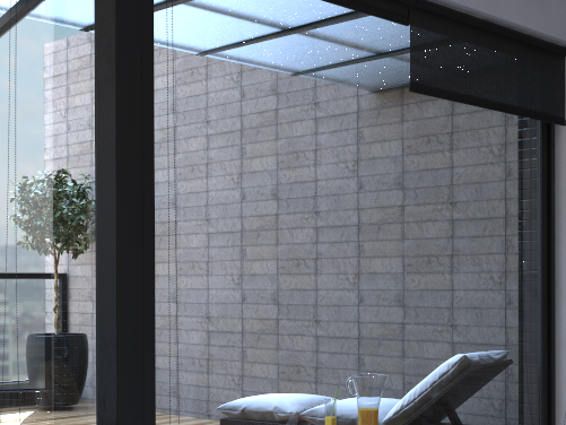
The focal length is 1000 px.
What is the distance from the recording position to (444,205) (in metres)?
4.24

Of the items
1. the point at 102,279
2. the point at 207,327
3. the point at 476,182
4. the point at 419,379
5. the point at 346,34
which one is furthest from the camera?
the point at 476,182

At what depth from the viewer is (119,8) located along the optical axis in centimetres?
297

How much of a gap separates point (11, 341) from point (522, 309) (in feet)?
7.59

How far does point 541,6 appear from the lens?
4.56 meters

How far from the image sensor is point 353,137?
3807mm

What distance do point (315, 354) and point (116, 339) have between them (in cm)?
93

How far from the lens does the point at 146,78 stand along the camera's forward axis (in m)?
3.03

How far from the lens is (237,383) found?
130 inches

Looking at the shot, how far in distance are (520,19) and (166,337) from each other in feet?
7.45

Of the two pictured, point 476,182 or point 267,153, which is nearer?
point 267,153

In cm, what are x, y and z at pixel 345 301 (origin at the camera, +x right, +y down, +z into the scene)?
(23, 33, 373)

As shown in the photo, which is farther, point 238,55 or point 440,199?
point 440,199

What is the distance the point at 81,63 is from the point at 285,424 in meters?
1.40

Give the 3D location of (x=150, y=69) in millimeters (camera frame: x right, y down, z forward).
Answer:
(-402, -432, 3071)

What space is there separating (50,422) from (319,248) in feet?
3.77

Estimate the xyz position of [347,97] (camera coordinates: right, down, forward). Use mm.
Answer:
(239, -425, 3793)

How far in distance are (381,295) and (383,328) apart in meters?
0.13

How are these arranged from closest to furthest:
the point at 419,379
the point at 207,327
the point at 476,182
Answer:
the point at 207,327, the point at 419,379, the point at 476,182

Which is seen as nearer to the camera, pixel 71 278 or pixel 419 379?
pixel 71 278

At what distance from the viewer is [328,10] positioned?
12.3 ft

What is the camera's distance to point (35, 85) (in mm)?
3729

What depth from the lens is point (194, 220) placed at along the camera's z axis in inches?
126
